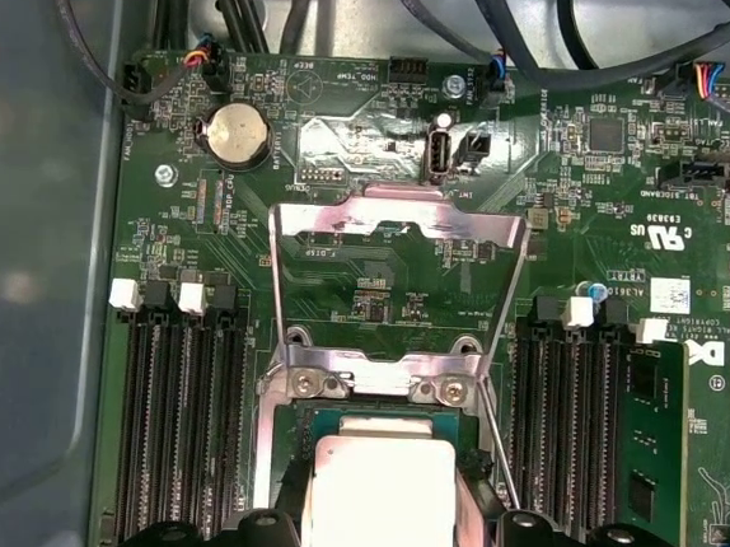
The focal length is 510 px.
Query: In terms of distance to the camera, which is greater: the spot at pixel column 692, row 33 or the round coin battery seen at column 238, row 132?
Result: The spot at pixel column 692, row 33
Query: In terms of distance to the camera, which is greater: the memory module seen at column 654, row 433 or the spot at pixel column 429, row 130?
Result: The spot at pixel column 429, row 130
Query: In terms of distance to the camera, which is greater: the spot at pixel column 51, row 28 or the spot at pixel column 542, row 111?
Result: The spot at pixel column 542, row 111
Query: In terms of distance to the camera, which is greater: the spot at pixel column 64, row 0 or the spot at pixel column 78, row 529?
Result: The spot at pixel column 78, row 529
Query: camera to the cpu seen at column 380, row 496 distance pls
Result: Approx. 0.150 m
